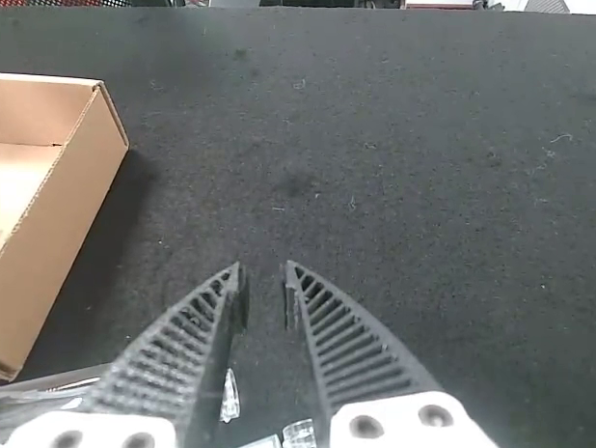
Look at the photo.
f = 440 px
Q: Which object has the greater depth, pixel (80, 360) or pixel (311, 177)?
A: Pixel (311, 177)
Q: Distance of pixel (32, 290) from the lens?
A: 20.0 cm
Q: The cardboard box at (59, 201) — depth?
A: 21.4 cm
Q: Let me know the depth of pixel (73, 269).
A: 23.1 cm
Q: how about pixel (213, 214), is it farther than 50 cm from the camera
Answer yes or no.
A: No
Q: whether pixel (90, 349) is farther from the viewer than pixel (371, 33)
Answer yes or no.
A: No
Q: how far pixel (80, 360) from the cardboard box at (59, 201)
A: 7.7 cm
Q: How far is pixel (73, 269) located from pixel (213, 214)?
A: 7.9 cm
